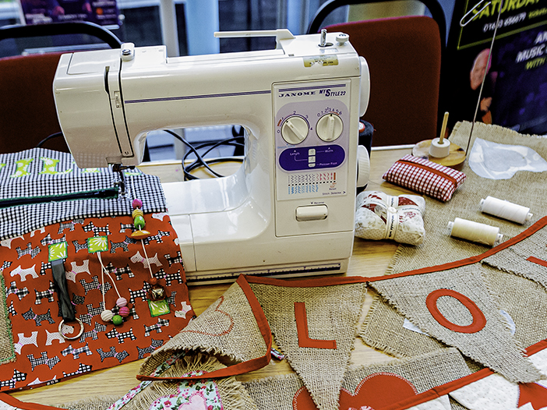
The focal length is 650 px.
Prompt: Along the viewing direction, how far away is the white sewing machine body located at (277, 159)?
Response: Its depth is about 77.0 cm.

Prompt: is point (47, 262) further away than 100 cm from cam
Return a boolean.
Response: false

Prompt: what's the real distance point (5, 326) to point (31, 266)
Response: Straight line: 8.0 cm.

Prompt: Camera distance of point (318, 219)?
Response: 80.6 cm from the camera.

